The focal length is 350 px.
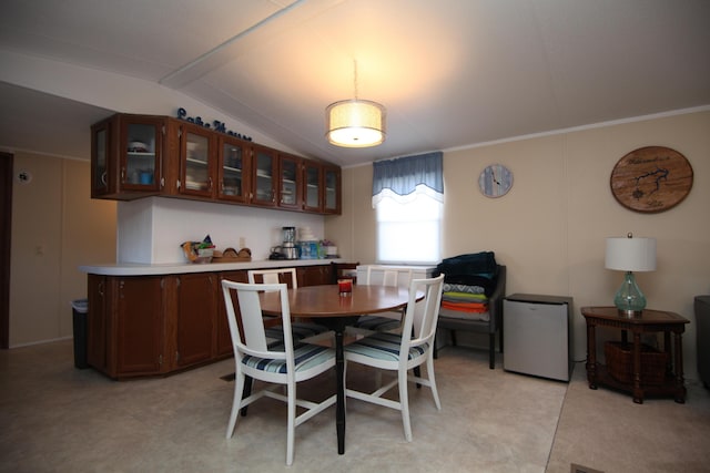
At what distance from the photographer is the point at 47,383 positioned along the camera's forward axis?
2.72 metres

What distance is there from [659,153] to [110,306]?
467 centimetres

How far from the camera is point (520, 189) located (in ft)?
11.5

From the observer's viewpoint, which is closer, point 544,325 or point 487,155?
point 544,325

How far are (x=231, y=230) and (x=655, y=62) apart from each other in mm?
3902

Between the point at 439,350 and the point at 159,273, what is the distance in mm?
2762

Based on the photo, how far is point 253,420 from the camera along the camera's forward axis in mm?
2154

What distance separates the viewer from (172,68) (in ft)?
9.68

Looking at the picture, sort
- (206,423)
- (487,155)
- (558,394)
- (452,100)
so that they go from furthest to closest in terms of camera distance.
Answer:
(487,155)
(452,100)
(558,394)
(206,423)

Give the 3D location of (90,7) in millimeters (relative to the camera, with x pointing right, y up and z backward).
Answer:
(-1647, 1429, -2150)

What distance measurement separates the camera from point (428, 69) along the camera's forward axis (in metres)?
2.61

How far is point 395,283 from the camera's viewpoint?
317cm

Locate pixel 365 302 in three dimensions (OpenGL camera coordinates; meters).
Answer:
(0.06, -0.40, -2.07)

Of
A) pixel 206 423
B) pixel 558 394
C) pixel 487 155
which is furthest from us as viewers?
pixel 487 155

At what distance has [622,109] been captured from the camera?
2.86 meters

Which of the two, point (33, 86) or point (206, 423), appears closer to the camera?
point (206, 423)

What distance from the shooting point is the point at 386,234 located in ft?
14.5

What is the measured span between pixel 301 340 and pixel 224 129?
7.96ft

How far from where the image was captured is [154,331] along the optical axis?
9.29 ft

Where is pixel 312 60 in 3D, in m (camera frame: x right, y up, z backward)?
(-0.33, 1.35, -2.65)

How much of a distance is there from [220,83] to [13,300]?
327 cm

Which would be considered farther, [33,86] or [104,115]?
[104,115]

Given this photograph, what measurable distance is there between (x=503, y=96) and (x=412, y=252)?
1.98 meters
